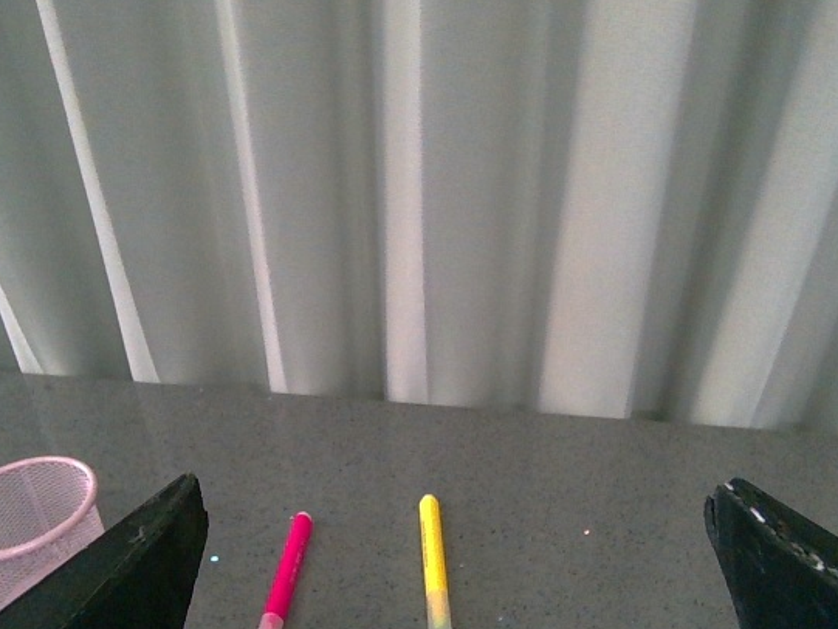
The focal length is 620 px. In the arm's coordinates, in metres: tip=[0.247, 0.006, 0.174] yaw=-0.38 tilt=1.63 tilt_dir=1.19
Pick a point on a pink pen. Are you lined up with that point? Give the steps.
Pink pen: at (281, 594)
Going straight down, the gripper lands: below the image
Error right in the image ≈ -0.096 m
Error up in the image ≈ 0.229 m
Image right, in the arm's axes = (cos(yaw), sin(yaw)) = (cos(-0.38), sin(-0.38)) = (0.929, -0.371)
Image up, in the arm's axes = (-sin(yaw), cos(yaw)) = (0.371, 0.929)
Move = error right · image right + error up · image up = -0.096 · (0.929, -0.371) + 0.229 · (0.371, 0.929) = (-0.004, 0.248) m
New position = tip + move = (0.247, 0.006) + (-0.004, 0.248) = (0.243, 0.254) m
Distance to move = √((-0.004)² + 0.248²) = 0.248 m
Lined up (within 0.02 m)? 0.248 ≥ 0.02, so no
